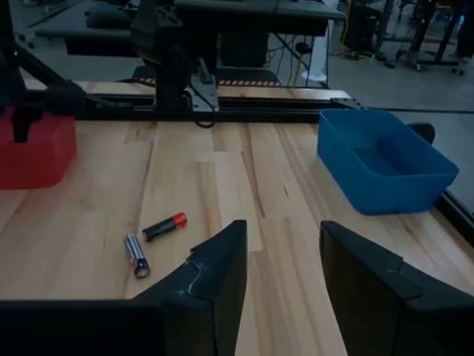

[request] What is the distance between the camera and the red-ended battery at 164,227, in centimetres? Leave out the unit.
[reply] 34.6
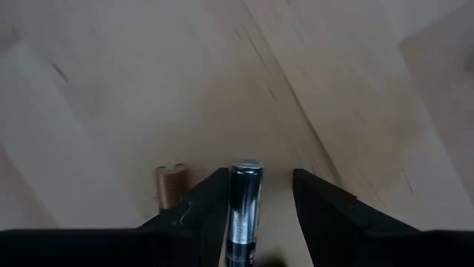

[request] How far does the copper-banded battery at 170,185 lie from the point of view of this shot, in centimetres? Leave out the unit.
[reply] 10.5
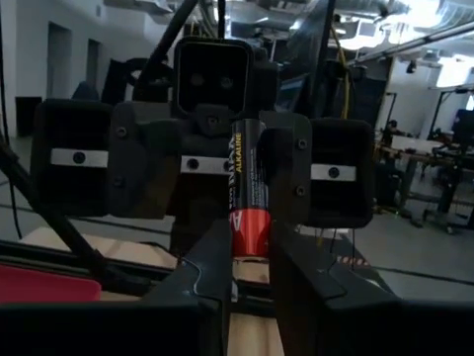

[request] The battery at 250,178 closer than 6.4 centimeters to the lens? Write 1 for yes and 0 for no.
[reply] 0
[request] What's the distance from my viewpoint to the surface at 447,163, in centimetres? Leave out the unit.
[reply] 402.7
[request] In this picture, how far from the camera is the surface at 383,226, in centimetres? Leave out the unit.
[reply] 380.4
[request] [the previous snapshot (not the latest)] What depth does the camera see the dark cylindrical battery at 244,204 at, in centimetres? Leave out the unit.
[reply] 9.6
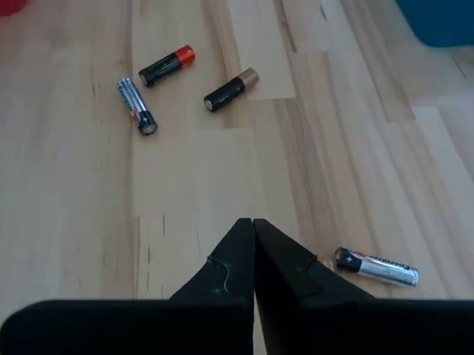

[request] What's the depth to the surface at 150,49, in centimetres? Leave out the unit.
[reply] 27.5
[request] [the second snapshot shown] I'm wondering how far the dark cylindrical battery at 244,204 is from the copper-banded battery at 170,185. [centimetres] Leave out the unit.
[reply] 3.4
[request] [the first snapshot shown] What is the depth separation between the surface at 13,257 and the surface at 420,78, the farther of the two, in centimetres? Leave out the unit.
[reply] 336.2
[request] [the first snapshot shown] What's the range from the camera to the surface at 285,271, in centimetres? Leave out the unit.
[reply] 31.9
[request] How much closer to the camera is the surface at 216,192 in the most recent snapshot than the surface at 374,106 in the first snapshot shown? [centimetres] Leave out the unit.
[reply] 265.0
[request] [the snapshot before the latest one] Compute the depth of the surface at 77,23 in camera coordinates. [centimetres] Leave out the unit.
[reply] 474.3
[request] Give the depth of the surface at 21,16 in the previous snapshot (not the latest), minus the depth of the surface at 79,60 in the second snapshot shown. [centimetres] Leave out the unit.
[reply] 397.1
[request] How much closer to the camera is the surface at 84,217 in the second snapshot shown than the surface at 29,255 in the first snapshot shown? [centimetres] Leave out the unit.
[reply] 20.2
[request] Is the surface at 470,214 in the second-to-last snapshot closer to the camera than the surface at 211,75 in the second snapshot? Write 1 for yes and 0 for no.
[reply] 0
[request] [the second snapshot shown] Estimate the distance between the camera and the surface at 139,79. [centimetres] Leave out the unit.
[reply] 10.3
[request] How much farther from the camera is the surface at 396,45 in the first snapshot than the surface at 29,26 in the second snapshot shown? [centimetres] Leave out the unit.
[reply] 440.9
